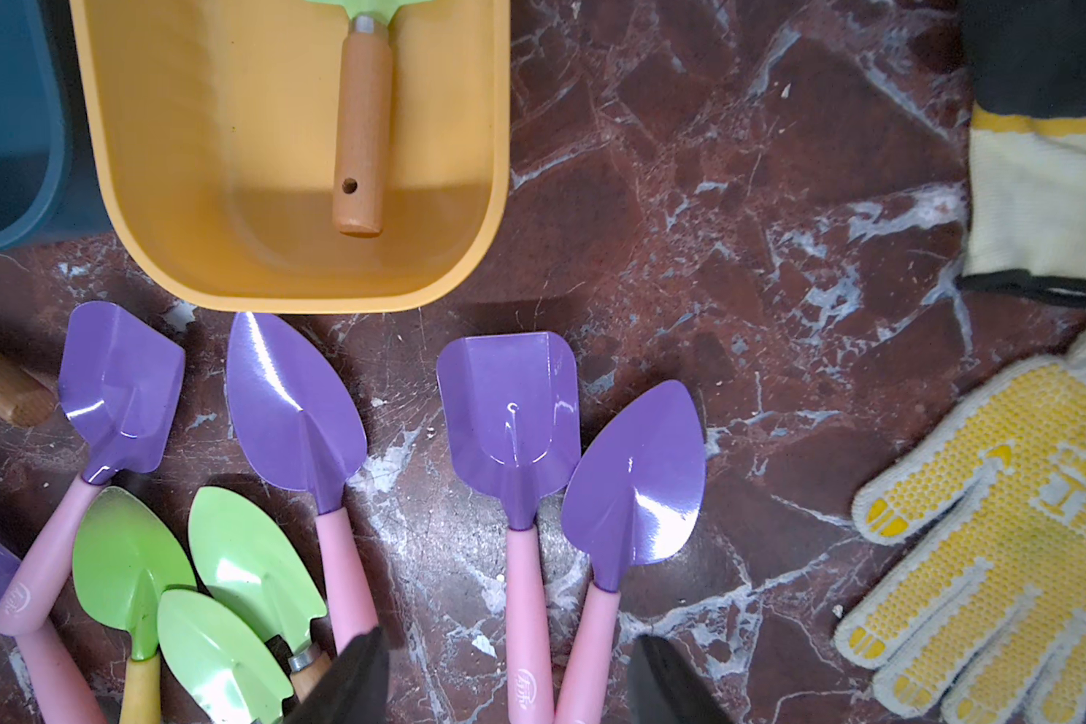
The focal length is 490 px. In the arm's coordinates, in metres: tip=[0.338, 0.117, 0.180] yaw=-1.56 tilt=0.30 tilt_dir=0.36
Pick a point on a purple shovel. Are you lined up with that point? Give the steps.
Purple shovel: pixel (509, 394)
Spot straight below the gripper: (542, 420)
Offset right in the picture ≈ -0.017 m
Offset up in the picture ≈ 0.012 m
Picture right, in the arm's axes = (cos(yaw), sin(yaw)) = (cos(-1.56), sin(-1.56)) = (0.011, -1.000)
Picture up, in the arm's axes = (-sin(yaw), cos(yaw)) = (1.000, 0.011)
Move = offset right × picture right + offset up × picture up = -0.017 × (0.011, -1.000) + 0.012 × (1.000, 0.011) = (0.012, 0.017) m
New position = tip + move = (0.338, 0.117) + (0.012, 0.017) = (0.350, 0.134) m
Distance to move = √(0.012² + 0.017²) = 0.021 m
Lined up (within 0.02 m)? 0.021 ≥ 0.02, so no
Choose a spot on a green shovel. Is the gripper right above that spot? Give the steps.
Green shovel: pixel (130, 558)
Spot straight below the gripper: (542, 420)
Offset right in the picture ≈ -0.247 m
Offset up in the picture ≈ -0.090 m
Picture right, in the arm's axes = (cos(yaw), sin(yaw)) = (cos(-1.56), sin(-1.56)) = (0.011, -1.000)
Picture up, in the arm's axes = (-sin(yaw), cos(yaw)) = (1.000, 0.011)
Move = offset right × picture right + offset up × picture up = -0.247 × (0.011, -1.000) + (-0.090) × (1.000, 0.011) = (-0.093, 0.246) m
New position = tip + move = (0.338, 0.117) + (-0.093, 0.246) = (0.245, 0.363) m
Distance to move = √((-0.093)² + 0.246²) = 0.263 m
Lined up (within 0.02 m)? 0.263 ≥ 0.02, so no
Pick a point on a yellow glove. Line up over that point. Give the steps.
Yellow glove: pixel (1064, 470)
Spot straight below the gripper: (542, 420)
Offset right in the picture ≈ 0.251 m
Offset up in the picture ≈ -0.016 m
Picture right, in the arm's axes = (cos(yaw), sin(yaw)) = (cos(-1.56), sin(-1.56)) = (0.011, -1.000)
Picture up, in the arm's axes = (-sin(yaw), cos(yaw)) = (1.000, 0.011)
Move = offset right × picture right + offset up × picture up = 0.251 × (0.011, -1.000) + (-0.016) × (1.000, 0.011) = (-0.013, -0.251) m
New position = tip + move = (0.338, 0.117) + (-0.013, -0.251) = (0.325, -0.134) m
Distance to move = √((-0.013)² + (-0.251)²) = 0.251 m
Lined up to begin with (within 0.02 m)? 0.251 ≥ 0.02, so no
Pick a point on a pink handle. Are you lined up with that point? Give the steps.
Pink handle: pixel (22, 610)
Spot straight below the gripper: (542, 420)
Offset right in the picture ≈ -0.301 m
Offset up in the picture ≈ -0.114 m
Picture right, in the arm's axes = (cos(yaw), sin(yaw)) = (cos(-1.56), sin(-1.56)) = (0.011, -1.000)
Picture up, in the arm's axes = (-sin(yaw), cos(yaw)) = (1.000, 0.011)
Move = offset right × picture right + offset up × picture up = -0.301 × (0.011, -1.000) + (-0.114) × (1.000, 0.011) = (-0.117, 0.300) m
New position = tip + move = (0.338, 0.117) + (-0.117, 0.300) = (0.221, 0.417) m
Distance to move = √((-0.117)² + 0.300²) = 0.322 m
Lined up (within 0.02 m)? 0.322 ≥ 0.02, so no
